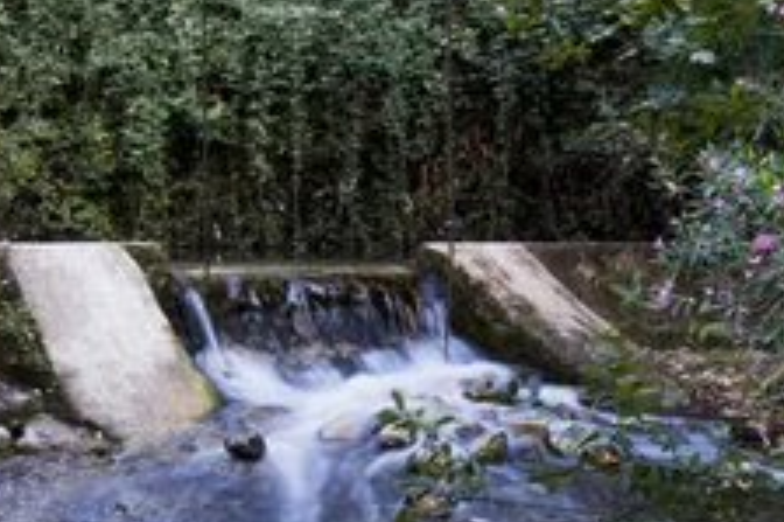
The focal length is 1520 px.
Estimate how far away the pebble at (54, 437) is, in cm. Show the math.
Edge pixels: (17, 439), (103, 442)
Physical size ≈ 37.4 cm
Size in pixels = √((103 - 17)² + (442 - 439)²) = 86 px
Distance from the camera = focal length × physical size / size in pixels = 1520 × 37.4 / 86 = 661.0 cm
